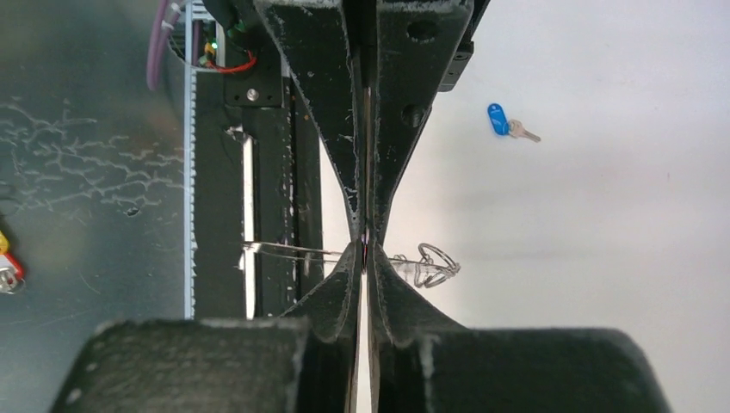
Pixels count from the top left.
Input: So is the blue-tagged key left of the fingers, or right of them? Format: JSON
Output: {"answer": "right"}
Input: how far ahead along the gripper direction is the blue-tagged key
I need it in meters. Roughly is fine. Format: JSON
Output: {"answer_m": 0.35}
